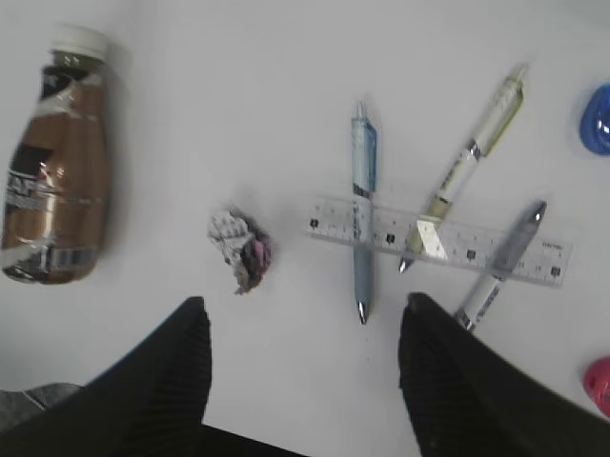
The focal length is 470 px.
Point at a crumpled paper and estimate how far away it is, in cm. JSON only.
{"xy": [240, 249], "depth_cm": 30.1}
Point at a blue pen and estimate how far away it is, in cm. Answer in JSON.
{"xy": [362, 210], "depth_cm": 30.2}
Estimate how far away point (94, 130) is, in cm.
30.6
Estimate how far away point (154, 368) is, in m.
0.08
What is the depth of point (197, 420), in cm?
10.7
